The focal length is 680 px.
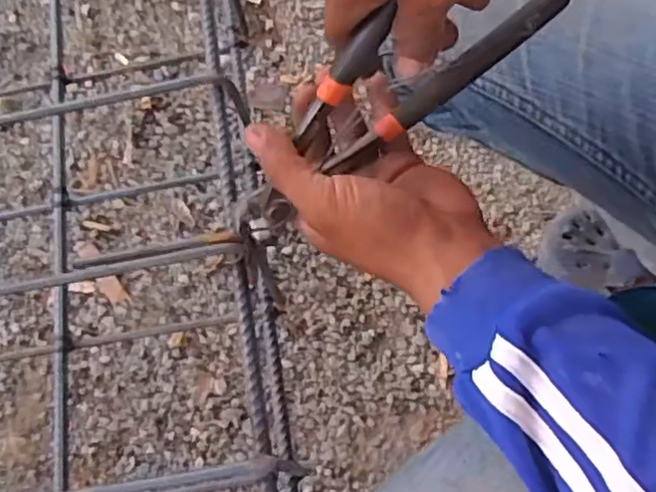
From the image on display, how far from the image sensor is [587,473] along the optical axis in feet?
0.909

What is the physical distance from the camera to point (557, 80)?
432 mm

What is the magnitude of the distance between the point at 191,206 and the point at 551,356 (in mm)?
513

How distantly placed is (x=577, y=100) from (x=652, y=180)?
0.224 ft

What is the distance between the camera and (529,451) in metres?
0.295

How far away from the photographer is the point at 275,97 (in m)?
0.782

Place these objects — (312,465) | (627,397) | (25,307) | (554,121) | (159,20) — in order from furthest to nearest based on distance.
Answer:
(159,20)
(25,307)
(312,465)
(554,121)
(627,397)

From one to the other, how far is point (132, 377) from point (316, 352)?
0.608 ft

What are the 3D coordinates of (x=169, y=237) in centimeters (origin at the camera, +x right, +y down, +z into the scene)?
(-17.2, -0.9, 73.3)

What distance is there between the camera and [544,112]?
44.2cm

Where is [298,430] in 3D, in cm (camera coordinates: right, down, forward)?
(-2.9, 17.7, 64.5)

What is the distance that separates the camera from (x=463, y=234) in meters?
0.340

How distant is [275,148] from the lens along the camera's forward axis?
0.352 m

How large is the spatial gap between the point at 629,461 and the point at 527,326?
0.067 meters

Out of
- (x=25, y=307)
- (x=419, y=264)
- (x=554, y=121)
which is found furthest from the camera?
(x=25, y=307)

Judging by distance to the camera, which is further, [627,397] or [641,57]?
[641,57]

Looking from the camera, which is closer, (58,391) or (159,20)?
(58,391)

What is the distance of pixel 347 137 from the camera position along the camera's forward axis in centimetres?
40.4

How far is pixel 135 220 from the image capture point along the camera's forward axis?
74.3cm

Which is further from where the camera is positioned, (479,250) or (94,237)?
(94,237)

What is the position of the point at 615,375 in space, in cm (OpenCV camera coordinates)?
(12.0, 5.4, 28.2)

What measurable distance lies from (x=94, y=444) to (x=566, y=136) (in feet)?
1.663

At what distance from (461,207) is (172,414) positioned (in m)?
0.419
